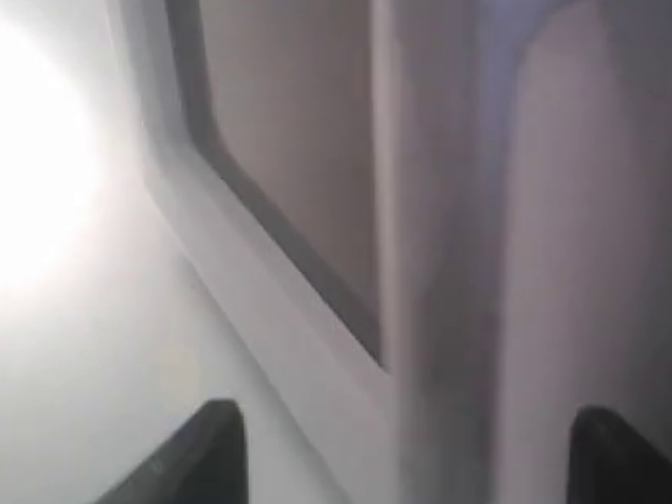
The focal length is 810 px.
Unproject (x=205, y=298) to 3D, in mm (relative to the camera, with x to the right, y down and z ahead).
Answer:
(-62, 22, 393)

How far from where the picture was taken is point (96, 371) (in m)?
0.353

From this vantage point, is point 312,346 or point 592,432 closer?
point 592,432

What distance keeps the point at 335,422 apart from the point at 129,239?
0.679 ft

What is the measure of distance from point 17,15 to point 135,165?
0.271 m

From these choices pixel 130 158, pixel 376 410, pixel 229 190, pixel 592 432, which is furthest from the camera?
pixel 130 158

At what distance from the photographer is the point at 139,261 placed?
0.417 metres

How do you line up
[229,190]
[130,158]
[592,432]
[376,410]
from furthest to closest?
[130,158] → [229,190] → [376,410] → [592,432]

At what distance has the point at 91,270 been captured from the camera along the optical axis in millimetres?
410

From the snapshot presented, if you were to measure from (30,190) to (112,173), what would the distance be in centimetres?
4.4

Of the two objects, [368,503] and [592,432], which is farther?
[368,503]

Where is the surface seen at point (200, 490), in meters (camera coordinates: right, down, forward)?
(-0.015, 0.027, 0.093)

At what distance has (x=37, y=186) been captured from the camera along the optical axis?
470 mm

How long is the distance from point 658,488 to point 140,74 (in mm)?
305

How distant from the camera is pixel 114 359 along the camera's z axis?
35.9 cm

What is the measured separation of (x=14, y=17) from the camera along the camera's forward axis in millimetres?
677

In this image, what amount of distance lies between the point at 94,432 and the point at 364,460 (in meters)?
0.129

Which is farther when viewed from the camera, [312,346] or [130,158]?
[130,158]

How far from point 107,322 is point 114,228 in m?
0.077

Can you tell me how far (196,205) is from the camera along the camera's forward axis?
0.355m

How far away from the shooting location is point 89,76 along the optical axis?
593 mm

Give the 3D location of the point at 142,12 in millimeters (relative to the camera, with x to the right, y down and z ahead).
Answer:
(-76, -95, 330)

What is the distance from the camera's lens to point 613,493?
0.091 meters
